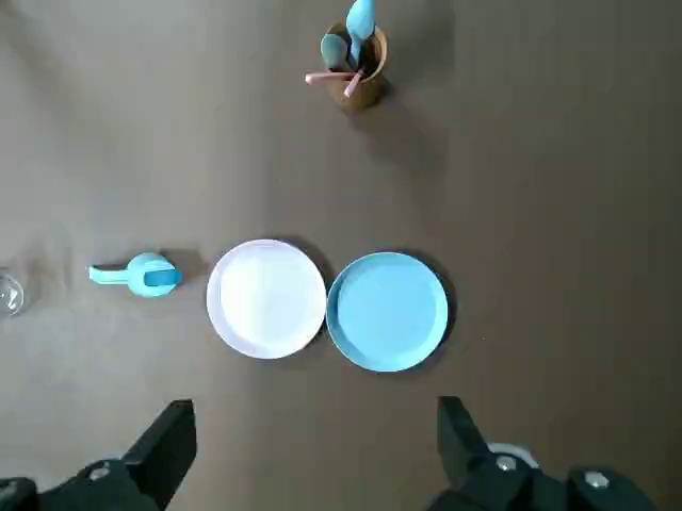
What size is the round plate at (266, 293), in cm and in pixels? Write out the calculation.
Actual size ≈ 18.4 cm
Edges: (266, 240), (266, 358)
Size in the image = 358 − 240 = 118 px
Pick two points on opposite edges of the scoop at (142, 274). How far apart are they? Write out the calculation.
Actual size ≈ 13.6 cm
Edges: (90, 274), (181, 274)
Size in the image = 181 − 90 = 91 px
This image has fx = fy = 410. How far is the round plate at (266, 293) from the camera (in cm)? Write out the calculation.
Depth = focal length × actual size ÷ size in the image = 410 × 18.4 ÷ 118 = 63.9 cm
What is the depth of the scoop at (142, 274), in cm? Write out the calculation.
Depth = focal length × actual size ÷ size in the image = 410 × 13.6 ÷ 91 = 61.3 cm
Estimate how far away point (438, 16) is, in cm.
60.2
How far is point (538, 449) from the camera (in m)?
0.648
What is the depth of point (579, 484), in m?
0.089
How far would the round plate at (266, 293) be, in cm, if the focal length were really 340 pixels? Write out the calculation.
Depth = focal length × actual size ÷ size in the image = 340 × 18.4 ÷ 118 = 53.0 cm
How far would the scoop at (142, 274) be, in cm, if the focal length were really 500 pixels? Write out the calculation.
Depth = focal length × actual size ÷ size in the image = 500 × 13.6 ÷ 91 = 74.7 cm
